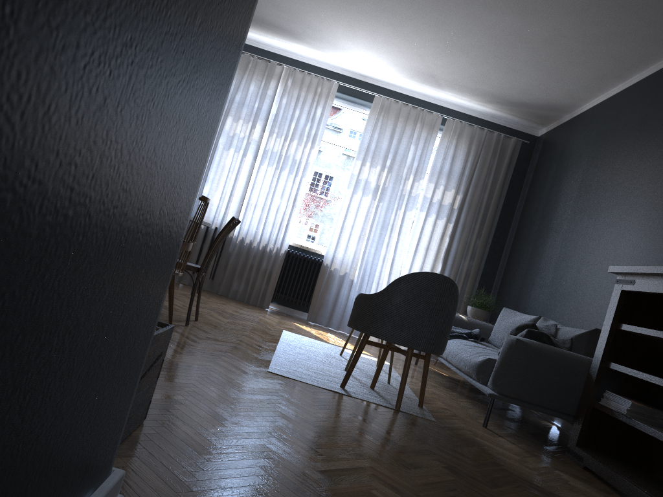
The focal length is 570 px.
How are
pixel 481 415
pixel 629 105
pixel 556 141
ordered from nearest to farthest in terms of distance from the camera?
1. pixel 481 415
2. pixel 629 105
3. pixel 556 141

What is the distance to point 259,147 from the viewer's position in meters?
6.64

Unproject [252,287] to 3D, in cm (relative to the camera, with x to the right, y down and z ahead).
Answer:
(-92, 34, 666)

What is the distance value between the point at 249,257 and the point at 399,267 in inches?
68.7

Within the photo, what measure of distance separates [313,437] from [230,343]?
1606 millimetres

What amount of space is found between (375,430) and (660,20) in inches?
138

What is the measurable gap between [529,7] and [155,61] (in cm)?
429

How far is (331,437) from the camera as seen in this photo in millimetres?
2334

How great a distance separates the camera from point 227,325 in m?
4.48

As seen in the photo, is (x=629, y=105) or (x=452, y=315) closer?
(x=452, y=315)

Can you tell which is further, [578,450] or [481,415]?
[481,415]

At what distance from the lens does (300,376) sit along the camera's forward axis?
3342mm

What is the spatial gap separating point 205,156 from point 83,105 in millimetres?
635

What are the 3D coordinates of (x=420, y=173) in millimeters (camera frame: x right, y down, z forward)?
(1040, -988, 6707)

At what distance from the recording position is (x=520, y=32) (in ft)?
15.6

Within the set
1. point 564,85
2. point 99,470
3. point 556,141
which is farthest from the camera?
point 556,141

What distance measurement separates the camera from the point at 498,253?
6951 mm

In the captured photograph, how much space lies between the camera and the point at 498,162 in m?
6.81

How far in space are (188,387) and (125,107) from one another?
73.8 inches

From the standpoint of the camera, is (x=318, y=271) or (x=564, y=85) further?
(x=318, y=271)

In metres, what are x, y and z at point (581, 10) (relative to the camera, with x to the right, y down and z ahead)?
(1.83, -1.81, 4.19)

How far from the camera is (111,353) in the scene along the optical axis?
1.01 m

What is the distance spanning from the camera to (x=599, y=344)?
134 inches
